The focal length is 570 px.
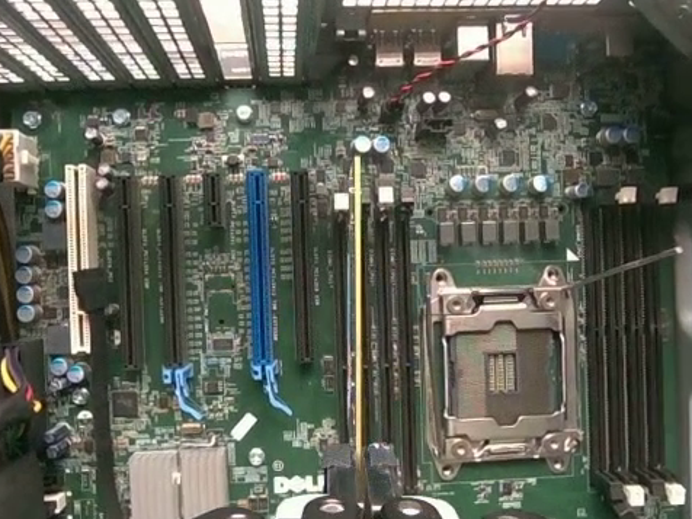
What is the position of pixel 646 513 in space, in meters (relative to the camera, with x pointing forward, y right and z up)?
(0.294, 0.153, -0.130)

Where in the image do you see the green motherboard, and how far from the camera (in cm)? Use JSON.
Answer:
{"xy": [221, 335], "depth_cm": 27.4}

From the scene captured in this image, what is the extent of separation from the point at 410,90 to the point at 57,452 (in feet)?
0.79

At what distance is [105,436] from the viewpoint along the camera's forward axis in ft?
0.86

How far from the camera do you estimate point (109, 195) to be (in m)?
0.27

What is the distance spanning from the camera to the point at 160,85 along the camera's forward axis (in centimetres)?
27.0

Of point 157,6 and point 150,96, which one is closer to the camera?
point 157,6

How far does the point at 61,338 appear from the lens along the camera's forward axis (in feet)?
0.86

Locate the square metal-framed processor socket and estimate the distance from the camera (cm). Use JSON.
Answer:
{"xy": [502, 372], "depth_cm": 28.5}

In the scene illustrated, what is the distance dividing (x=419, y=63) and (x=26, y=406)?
0.733 ft

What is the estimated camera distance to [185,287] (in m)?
0.27

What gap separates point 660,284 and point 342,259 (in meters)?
0.16

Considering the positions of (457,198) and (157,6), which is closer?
(157,6)

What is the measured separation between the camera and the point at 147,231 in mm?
271

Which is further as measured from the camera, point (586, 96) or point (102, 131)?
point (586, 96)

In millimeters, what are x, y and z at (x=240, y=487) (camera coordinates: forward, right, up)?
(273, -51, -111)

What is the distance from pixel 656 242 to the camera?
29.6 centimetres

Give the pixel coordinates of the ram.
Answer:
(358, 319)

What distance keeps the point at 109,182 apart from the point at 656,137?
273mm

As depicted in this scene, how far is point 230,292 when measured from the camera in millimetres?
275
